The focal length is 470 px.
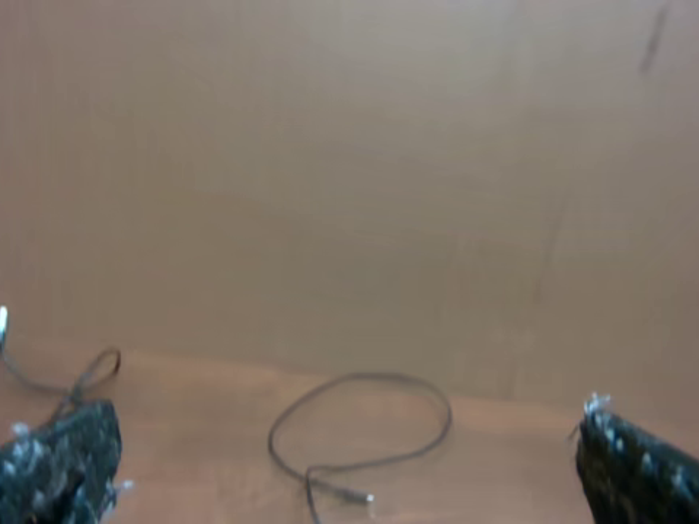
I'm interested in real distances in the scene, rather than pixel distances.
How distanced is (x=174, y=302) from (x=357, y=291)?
10.88 inches

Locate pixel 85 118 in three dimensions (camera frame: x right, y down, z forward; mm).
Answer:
(-357, -194, 640)

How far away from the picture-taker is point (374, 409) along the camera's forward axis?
66.7 cm

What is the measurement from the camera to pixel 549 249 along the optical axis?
2.264 feet

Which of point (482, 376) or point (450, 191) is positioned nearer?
point (450, 191)

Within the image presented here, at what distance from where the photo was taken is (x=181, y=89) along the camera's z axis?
62.9cm

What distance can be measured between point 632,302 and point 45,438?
800mm

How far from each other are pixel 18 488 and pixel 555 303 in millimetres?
741

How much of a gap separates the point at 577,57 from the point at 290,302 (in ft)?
1.705

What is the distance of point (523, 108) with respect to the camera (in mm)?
635

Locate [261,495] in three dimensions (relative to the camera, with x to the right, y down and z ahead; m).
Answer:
(-0.092, 0.245, 0.495)

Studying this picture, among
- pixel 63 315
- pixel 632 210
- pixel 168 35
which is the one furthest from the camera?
pixel 63 315

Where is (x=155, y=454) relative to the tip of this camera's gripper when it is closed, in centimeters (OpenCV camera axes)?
(-21.6, 18.1, 43.0)

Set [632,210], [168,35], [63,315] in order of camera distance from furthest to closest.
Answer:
[63,315] → [632,210] → [168,35]

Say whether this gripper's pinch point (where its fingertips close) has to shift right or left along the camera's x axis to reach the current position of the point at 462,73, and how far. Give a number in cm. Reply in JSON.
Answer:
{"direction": "right", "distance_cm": 14.9}

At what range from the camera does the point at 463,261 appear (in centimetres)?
69.5

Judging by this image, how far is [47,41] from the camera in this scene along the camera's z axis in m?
0.614

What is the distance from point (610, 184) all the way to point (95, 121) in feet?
2.363

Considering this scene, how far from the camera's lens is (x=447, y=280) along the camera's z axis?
0.703 metres

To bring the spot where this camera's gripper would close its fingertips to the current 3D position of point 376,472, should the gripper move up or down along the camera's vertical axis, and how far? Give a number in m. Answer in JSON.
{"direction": "down", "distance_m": 0.213}

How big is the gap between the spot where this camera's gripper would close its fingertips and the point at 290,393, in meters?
0.605

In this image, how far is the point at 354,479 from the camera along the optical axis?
1.762ft

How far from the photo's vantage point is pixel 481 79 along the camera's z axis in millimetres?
624

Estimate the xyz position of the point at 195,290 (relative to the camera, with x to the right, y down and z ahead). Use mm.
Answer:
(-229, 43, 708)

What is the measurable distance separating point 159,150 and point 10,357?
352mm

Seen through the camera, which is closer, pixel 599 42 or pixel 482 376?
pixel 599 42

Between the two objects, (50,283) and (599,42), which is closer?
(599,42)
